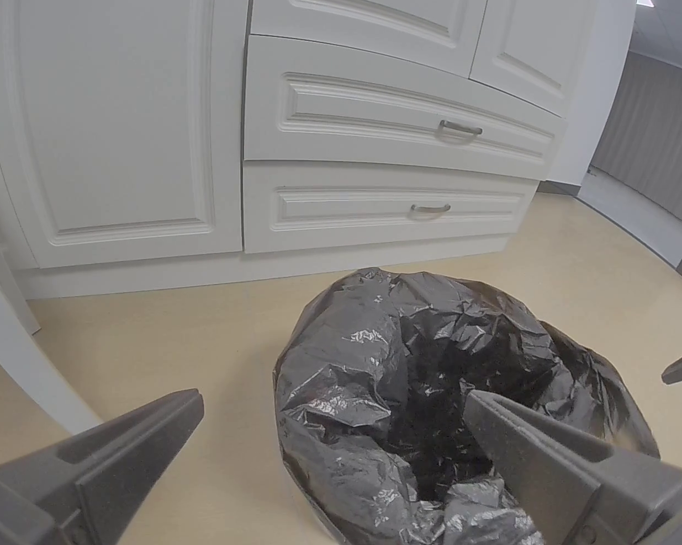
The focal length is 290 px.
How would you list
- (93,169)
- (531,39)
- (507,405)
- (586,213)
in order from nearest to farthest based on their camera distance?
(507,405)
(93,169)
(531,39)
(586,213)

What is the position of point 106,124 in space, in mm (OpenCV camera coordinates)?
(-325, -202, 292)

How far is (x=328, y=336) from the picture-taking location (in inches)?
7.59

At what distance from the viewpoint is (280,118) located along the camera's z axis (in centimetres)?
37.9

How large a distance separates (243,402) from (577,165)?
7.921ft

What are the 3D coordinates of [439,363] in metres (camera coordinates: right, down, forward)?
(0.097, 0.089, 0.267)

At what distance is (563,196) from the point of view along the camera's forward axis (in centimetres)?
176.4

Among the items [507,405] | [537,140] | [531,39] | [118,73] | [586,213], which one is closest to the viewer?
[507,405]

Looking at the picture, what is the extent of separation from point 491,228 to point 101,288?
3.127 ft

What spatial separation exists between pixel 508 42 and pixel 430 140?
0.27m

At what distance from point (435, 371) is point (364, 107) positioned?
38.9 cm

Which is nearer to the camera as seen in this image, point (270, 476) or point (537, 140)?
point (270, 476)

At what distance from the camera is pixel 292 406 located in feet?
0.50

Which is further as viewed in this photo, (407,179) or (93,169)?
(407,179)

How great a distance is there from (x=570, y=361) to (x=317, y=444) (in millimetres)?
227

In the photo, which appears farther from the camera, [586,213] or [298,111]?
[586,213]

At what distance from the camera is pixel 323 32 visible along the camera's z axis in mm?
323

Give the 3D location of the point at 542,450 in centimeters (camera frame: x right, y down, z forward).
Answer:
(4.9, 4.4, 5.5)

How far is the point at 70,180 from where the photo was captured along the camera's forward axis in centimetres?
31.1

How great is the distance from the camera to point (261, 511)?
0.900ft

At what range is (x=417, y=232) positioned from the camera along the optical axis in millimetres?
647

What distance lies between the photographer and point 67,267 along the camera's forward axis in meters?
0.39

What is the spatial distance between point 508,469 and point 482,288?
217mm
